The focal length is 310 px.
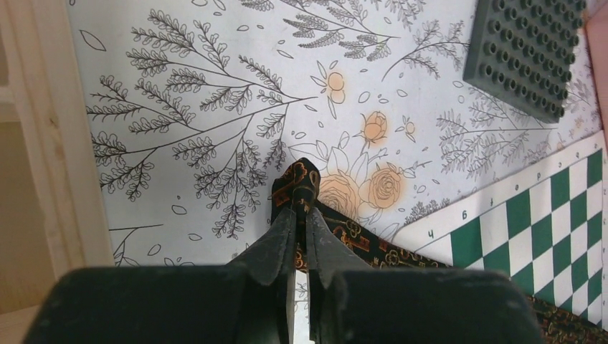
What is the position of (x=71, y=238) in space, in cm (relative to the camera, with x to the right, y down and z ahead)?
(-6.1, 1.6, 7.9)

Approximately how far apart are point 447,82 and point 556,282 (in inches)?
10.37

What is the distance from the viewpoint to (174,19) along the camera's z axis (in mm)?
134

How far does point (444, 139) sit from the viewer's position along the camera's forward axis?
0.221 m

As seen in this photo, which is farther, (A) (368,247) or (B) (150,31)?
(A) (368,247)

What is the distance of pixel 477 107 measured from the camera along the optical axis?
9.24 inches

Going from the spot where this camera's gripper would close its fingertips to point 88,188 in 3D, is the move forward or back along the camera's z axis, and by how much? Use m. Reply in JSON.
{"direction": "back", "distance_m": 0.059}

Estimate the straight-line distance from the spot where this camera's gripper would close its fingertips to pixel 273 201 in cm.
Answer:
1.9

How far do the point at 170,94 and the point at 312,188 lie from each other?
0.076 m

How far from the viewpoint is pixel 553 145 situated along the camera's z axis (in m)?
0.295

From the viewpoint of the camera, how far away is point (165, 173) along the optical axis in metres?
0.138

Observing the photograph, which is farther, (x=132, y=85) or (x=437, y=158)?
(x=437, y=158)

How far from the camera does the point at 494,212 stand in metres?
0.256

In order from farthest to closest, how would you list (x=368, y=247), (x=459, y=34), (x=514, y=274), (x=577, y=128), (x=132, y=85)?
(x=577, y=128)
(x=514, y=274)
(x=459, y=34)
(x=368, y=247)
(x=132, y=85)

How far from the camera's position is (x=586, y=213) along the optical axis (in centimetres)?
33.8

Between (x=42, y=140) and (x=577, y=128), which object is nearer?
(x=42, y=140)

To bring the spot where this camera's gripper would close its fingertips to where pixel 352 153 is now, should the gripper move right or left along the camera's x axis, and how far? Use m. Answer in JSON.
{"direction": "right", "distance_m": 0.030}

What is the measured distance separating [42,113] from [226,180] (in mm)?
83

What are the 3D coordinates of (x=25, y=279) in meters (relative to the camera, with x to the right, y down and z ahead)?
(-0.106, 0.039, 0.116)

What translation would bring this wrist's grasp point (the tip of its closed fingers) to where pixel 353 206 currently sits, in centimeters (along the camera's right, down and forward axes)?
(3.2, 0.0, 3.9)

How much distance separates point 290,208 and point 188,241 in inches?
2.01

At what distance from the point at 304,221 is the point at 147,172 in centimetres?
7.2

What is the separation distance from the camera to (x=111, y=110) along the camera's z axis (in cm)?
12.6

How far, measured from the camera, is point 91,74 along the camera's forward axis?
0.122 m

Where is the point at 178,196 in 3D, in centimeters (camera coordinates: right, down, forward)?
(-5.9, 1.0, 14.1)

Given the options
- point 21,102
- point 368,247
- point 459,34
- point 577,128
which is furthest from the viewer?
point 577,128

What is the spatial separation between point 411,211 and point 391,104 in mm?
75
